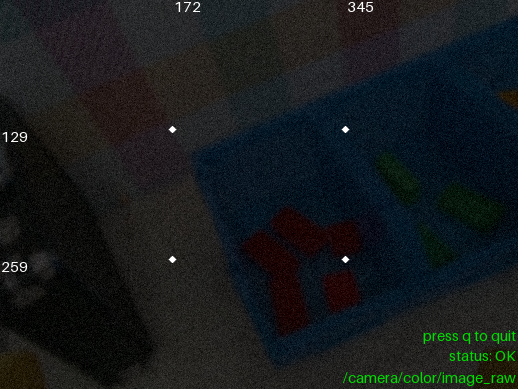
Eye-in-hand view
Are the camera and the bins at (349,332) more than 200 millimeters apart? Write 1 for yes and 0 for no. 1
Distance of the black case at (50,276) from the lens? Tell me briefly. I'd estimate 313 millimeters.
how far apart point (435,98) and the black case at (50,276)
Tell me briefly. Estimated: 449 millimeters.
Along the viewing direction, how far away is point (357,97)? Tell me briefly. Around 512 millimeters.
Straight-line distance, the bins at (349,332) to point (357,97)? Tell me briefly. Best guess: 266 millimeters.
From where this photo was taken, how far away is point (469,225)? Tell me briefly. Close to 479 millimeters.
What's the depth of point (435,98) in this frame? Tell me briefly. 520 millimeters, roughly.
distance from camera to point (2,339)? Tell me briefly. 562 millimeters from the camera.
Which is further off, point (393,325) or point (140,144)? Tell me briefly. That would be point (140,144).
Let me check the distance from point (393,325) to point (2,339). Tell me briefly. Around 495 millimeters, point to point.
